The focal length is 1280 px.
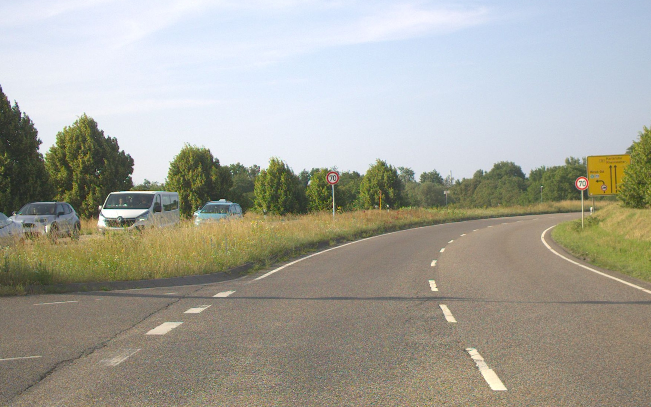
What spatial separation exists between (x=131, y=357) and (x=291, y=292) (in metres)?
9.18

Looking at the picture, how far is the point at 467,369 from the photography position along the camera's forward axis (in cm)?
1199

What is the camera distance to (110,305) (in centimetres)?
1867

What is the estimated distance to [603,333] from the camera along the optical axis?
1538 cm

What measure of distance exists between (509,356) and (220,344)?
3213mm

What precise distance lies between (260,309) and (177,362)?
20.2 feet

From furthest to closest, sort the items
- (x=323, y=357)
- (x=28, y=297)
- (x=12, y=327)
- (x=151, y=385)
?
(x=28, y=297) > (x=12, y=327) > (x=323, y=357) > (x=151, y=385)

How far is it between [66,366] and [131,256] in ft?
42.1

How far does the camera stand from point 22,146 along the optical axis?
248ft

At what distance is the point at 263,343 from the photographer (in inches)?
555

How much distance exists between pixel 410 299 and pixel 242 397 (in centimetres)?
1044

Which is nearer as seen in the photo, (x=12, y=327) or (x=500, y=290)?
(x=12, y=327)

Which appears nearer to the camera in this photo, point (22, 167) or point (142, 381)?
point (142, 381)

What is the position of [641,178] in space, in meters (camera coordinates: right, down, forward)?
(16.89, -1.33, 68.22)

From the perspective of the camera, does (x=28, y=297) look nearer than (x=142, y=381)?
No

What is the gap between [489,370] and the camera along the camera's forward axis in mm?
11936

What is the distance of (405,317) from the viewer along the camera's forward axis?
57.0 ft

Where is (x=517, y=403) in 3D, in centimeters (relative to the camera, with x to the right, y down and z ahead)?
(147, 152, 977)

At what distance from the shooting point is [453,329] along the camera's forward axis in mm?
15682

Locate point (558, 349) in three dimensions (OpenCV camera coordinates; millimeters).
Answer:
(2518, 1562, 13796)

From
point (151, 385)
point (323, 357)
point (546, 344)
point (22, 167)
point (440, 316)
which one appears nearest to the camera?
point (151, 385)

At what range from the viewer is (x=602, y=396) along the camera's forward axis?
10373 millimetres

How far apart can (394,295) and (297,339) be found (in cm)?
679
